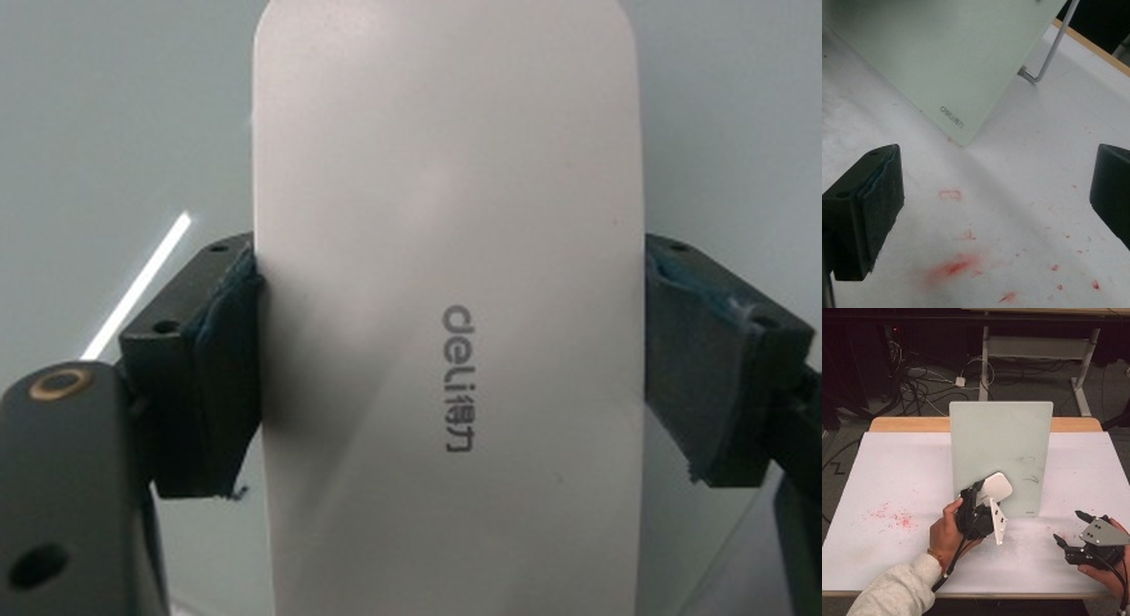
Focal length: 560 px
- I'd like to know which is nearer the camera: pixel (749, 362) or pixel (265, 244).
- pixel (749, 362)
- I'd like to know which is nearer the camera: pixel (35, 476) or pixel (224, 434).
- pixel (35, 476)
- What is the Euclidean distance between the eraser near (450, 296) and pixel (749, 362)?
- 4.2 centimetres
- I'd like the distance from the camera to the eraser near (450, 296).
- 8.9 centimetres
